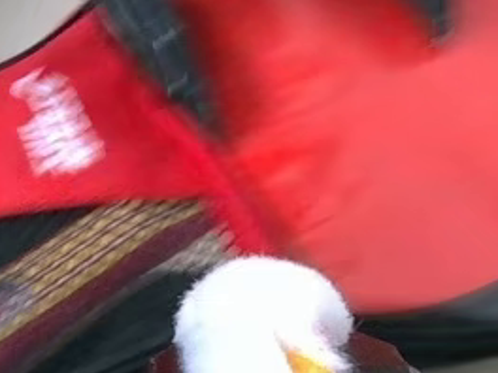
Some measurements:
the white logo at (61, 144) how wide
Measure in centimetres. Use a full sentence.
The physical width of the white logo at (61, 144) comes out to 2.1cm.
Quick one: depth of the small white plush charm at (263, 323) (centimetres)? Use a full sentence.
The range from the camera to the small white plush charm at (263, 323) is 7.8cm.
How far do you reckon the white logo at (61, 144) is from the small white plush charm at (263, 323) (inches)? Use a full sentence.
The straight-line distance between the white logo at (61, 144) and the small white plush charm at (263, 323) is 6.3in.
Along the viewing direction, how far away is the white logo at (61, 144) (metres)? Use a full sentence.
Relative to the camera, the white logo at (61, 144) sits at a depth of 0.223m.
